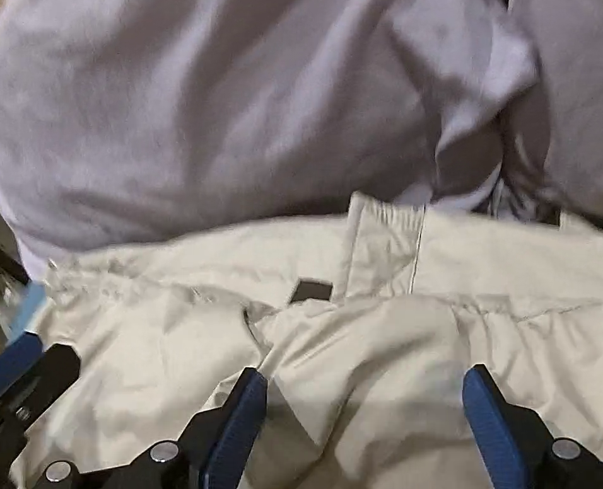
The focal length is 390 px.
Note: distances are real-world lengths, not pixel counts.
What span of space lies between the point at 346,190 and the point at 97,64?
0.213 m

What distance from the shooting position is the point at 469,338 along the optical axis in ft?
0.444

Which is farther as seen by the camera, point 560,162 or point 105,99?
point 105,99

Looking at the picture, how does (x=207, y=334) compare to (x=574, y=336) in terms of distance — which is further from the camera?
(x=207, y=334)

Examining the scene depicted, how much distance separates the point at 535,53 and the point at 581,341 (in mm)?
155

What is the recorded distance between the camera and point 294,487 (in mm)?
113

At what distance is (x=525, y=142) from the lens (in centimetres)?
21.3

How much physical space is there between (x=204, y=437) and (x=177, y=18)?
222mm

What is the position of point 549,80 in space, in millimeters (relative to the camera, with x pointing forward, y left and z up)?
(175, -136, 98)

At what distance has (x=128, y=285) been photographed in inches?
8.29

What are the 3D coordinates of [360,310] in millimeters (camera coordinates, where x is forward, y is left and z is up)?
(149, -23, -26)

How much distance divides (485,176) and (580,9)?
0.133m

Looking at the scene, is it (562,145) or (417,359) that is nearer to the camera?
(417,359)

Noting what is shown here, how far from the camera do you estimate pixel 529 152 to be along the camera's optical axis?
8.57 inches

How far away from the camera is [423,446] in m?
0.112

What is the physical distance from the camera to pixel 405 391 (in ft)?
0.415

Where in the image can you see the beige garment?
[496, 365]

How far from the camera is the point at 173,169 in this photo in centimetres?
28.2
